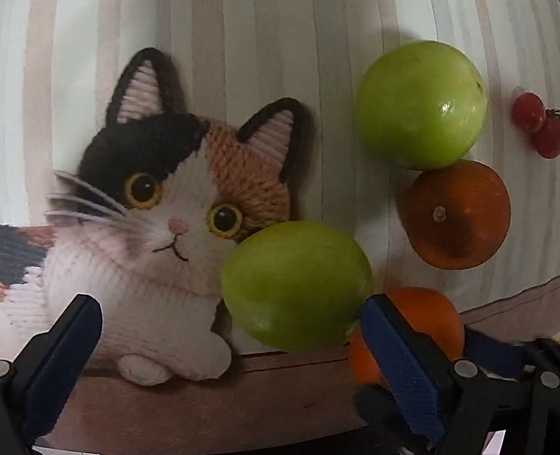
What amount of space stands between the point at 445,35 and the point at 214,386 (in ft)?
0.78

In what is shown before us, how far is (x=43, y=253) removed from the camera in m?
0.13

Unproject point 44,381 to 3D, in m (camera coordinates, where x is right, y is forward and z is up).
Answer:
(-0.057, 0.064, -0.040)

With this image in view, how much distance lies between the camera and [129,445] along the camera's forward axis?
6.53 inches

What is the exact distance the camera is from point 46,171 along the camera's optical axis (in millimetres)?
125

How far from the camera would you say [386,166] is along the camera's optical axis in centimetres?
16.5

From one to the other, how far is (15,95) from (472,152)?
0.812 ft

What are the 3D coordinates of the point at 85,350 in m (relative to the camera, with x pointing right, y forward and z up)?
(-0.060, 0.091, -0.041)

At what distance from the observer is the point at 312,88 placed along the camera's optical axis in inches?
5.82

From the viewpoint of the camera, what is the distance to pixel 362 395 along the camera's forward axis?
0.14 metres

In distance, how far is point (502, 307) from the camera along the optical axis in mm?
218

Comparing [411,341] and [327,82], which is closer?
[411,341]

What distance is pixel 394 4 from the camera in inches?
5.85

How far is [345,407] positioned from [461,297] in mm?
102

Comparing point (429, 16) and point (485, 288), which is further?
point (485, 288)

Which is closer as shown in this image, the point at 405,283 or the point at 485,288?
the point at 405,283

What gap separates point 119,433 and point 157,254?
0.400 feet
